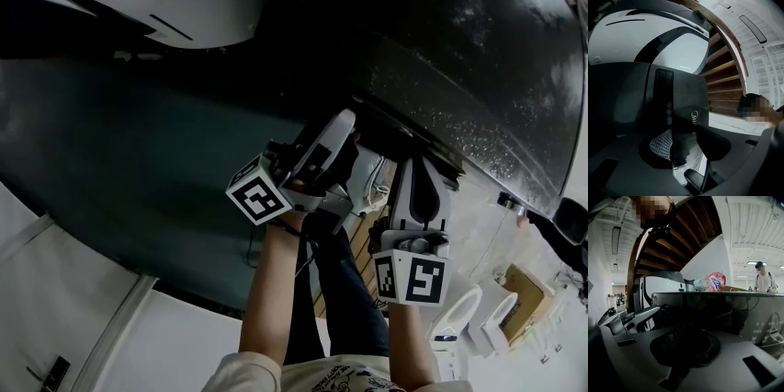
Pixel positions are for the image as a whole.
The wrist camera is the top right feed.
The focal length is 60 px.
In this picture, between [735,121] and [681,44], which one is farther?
[735,121]

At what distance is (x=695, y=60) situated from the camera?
352 millimetres

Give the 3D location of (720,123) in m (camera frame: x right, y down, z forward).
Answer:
(1.138, 0.843, 1.670)

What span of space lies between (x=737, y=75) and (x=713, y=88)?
31.09 inches

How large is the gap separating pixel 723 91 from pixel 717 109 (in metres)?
0.788

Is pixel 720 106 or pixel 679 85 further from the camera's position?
pixel 720 106

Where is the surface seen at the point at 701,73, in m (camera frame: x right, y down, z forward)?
(0.458, -0.715, 1.599)

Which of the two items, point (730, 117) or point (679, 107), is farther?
point (730, 117)

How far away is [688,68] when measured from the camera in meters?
0.391

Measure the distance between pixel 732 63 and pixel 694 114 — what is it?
1370 millimetres

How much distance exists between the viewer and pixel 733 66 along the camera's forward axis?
36.28 inches

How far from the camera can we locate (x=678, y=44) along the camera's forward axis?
10.10 inches

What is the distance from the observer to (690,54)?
12.50 inches

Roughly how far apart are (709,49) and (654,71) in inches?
62.20

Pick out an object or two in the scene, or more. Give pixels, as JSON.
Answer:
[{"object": "pale logo", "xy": [694, 117]}]

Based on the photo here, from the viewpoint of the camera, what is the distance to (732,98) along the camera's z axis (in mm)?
1246

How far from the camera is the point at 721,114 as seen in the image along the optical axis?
176.3 cm

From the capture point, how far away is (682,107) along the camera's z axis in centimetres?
10.3
